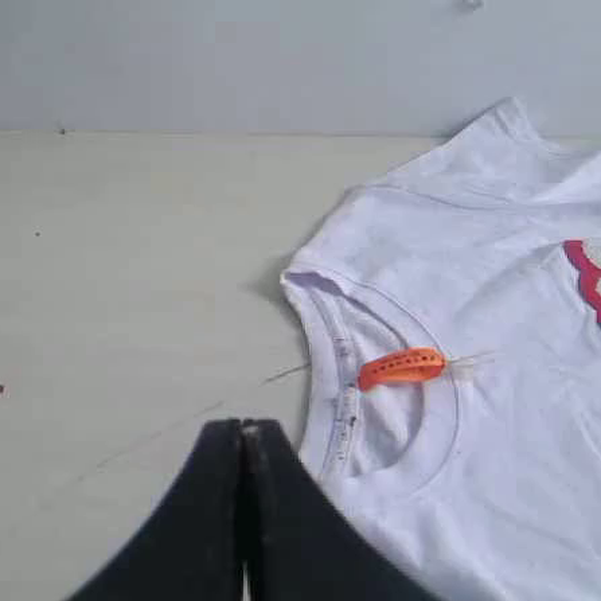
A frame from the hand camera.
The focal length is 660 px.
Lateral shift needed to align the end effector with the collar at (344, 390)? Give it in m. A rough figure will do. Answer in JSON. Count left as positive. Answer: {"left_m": -0.06}
